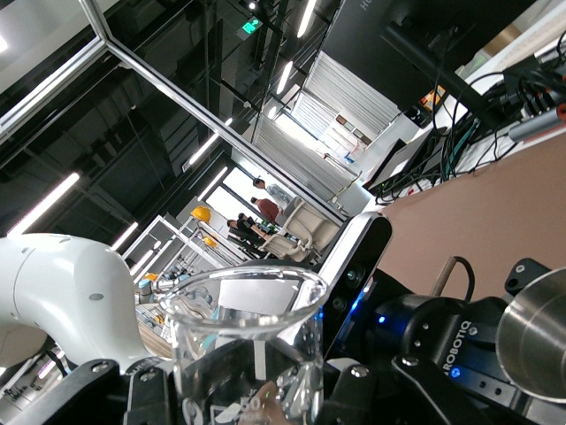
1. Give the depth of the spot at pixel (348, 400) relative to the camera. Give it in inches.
3.9 in.
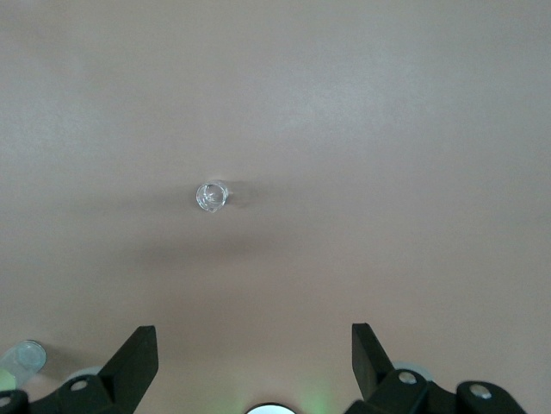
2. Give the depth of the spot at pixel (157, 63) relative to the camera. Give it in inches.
23.2 in.
